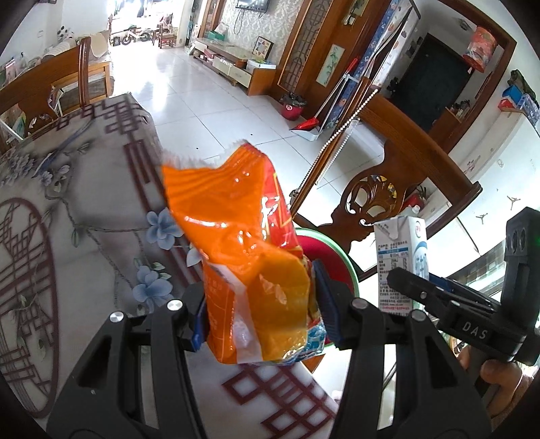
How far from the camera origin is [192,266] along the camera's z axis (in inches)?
9.73

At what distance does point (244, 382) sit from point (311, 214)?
1.281 meters

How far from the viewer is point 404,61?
2038mm

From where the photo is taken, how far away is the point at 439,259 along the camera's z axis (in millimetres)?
1096

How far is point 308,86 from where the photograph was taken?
1979mm

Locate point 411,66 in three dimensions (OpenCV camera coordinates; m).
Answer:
(2.345, -2.396, 2.152)

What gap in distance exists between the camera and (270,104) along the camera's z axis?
7.213 ft

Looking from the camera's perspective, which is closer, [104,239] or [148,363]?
[148,363]

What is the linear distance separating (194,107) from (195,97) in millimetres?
258

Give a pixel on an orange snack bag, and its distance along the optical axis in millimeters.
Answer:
(243, 257), 78 millimeters

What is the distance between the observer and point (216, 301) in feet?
0.257

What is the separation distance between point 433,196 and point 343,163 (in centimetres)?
93.4

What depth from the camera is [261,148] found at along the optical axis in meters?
1.653

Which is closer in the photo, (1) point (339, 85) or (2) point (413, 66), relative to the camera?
(1) point (339, 85)

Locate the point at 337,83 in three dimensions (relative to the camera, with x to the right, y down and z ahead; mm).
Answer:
(630, -1166, 1561)

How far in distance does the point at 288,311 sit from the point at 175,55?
429.1 centimetres

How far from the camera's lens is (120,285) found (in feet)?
0.655

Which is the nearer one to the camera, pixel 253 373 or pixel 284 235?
pixel 284 235
